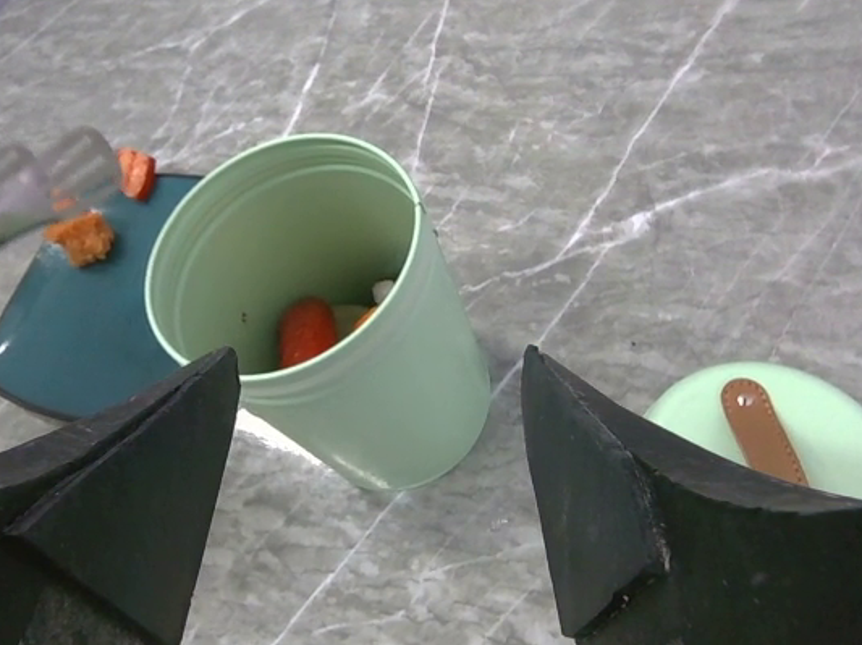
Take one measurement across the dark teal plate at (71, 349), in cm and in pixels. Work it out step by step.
Physical size ≈ 18.9 cm
Opposite edges: (48, 416), (180, 175)
Size in the image = sqrt((180 - 48)^2 + (416 - 175)^2) = 275 px
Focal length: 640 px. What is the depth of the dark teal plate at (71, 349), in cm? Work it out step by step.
Depth = focal length * physical size / size in the image = 640 * 18.9 / 275 = 44.0 cm
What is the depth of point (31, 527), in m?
0.068
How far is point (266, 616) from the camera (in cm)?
31.7
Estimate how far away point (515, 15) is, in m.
0.480
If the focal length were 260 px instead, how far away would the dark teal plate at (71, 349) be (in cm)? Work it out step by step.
Depth = focal length * physical size / size in the image = 260 * 18.9 / 275 = 17.9 cm
